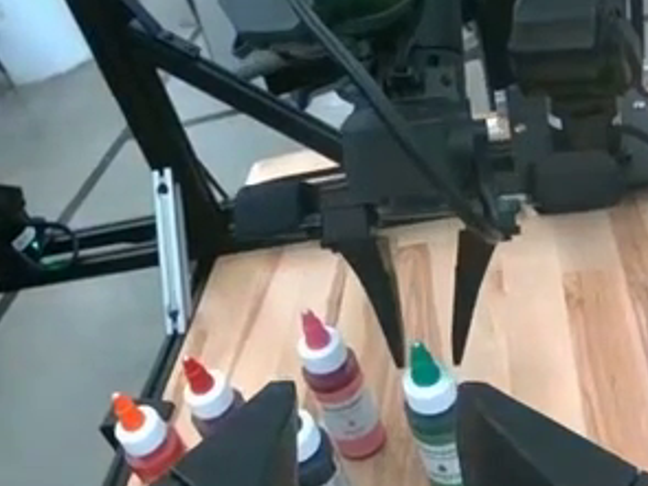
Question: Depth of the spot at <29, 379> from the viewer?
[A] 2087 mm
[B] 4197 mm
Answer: A

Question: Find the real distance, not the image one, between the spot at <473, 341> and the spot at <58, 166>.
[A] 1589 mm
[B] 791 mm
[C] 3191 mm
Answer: C

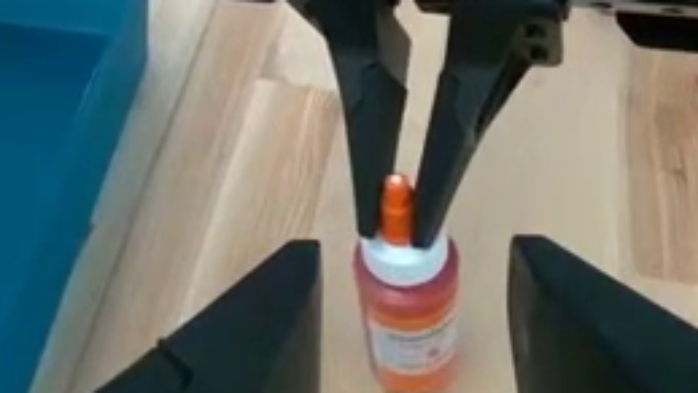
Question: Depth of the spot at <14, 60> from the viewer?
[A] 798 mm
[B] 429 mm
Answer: B

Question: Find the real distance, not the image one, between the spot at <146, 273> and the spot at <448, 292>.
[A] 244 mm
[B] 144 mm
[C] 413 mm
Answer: B

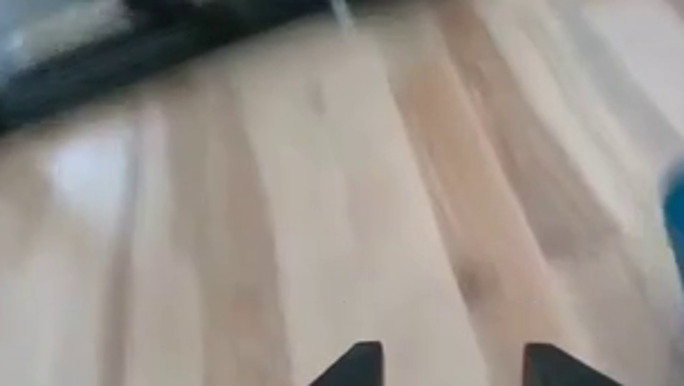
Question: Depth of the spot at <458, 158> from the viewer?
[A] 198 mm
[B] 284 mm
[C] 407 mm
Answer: C

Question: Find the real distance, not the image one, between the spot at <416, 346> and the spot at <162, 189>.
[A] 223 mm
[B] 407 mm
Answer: A

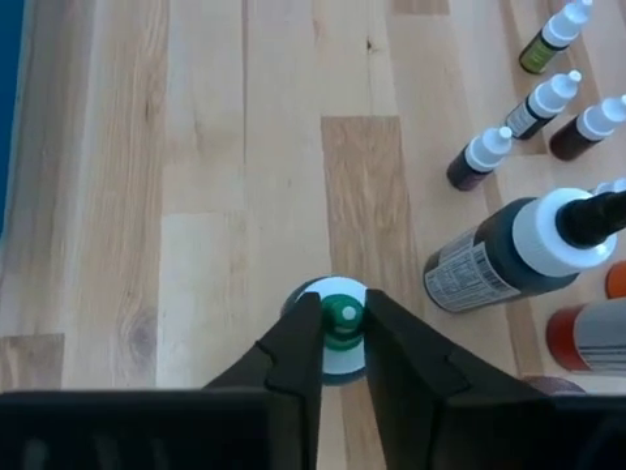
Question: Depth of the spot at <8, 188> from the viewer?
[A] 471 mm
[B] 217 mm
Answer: B

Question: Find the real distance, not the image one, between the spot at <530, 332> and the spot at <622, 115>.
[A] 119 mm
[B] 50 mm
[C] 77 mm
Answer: A

